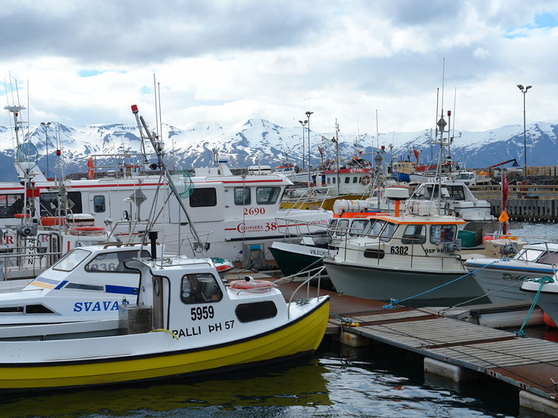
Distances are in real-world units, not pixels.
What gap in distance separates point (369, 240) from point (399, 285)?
1.68m

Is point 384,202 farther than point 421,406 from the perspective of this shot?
Yes

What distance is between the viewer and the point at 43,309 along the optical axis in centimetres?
1182

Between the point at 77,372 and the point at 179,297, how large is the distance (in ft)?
6.60

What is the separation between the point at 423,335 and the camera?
12.7m

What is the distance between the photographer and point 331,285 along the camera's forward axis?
67.3 feet

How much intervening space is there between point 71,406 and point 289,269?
1062 cm

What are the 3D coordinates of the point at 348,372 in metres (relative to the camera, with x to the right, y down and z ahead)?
(1.29, 3.04, 12.41)

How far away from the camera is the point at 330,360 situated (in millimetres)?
13139

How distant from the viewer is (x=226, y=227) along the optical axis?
2216 cm

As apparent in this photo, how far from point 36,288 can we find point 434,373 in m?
7.36

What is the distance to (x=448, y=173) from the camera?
32283 mm

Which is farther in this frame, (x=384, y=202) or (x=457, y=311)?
(x=384, y=202)

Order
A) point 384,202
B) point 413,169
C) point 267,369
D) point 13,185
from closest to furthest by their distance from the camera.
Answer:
point 267,369 < point 13,185 < point 384,202 < point 413,169

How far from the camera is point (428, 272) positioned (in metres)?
17.2

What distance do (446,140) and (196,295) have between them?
505 inches

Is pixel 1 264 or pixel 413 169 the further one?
pixel 413 169

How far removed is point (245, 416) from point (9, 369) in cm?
379

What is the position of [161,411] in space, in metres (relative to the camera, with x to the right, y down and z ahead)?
(-1.82, 3.13, 10.34)

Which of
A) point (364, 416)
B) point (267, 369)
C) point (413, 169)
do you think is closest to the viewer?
point (364, 416)

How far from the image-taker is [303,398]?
36.0ft

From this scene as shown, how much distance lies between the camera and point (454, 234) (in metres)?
18.0

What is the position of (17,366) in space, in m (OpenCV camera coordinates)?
(-4.11, 2.48, 10.57)
